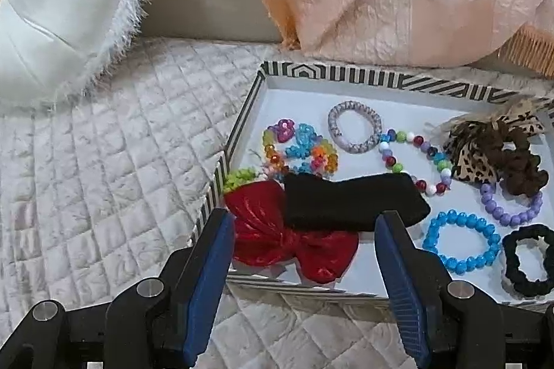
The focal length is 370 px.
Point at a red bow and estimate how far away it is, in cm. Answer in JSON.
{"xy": [263, 239], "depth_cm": 25.1}
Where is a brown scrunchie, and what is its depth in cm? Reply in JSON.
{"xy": [516, 164], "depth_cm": 28.9}
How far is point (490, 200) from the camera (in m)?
0.290
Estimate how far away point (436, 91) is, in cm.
36.5
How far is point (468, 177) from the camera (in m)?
0.310
